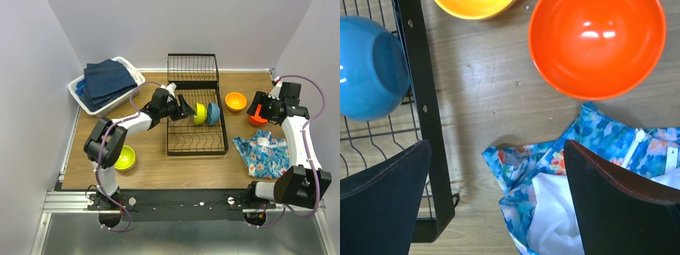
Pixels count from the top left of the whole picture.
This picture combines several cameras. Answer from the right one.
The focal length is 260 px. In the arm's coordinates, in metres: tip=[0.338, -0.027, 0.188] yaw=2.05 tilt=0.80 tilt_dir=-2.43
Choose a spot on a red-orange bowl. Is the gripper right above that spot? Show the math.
Red-orange bowl: at (597, 30)
Spot straight below the gripper: (533, 114)
Error right in the picture ≈ 0.068 m
Error up in the picture ≈ 0.087 m
Picture right, in the arm's axes = (cos(yaw), sin(yaw)) = (cos(2.05), sin(2.05)) = (-0.461, 0.887)
Picture up, in the arm's axes = (-sin(yaw), cos(yaw)) = (-0.887, -0.461)
Move = error right · picture right + error up · picture up = 0.068 · (-0.461, 0.887) + 0.087 · (-0.887, -0.461) = (-0.109, 0.020) m
Goal = tip + move = (0.338, -0.027) + (-0.109, 0.020) = (0.229, -0.007) m
Length of the move = √((-0.109)² + 0.020²) = 0.111 m
Lined up (within 0.02 m)? 0.111 ≥ 0.02, so no
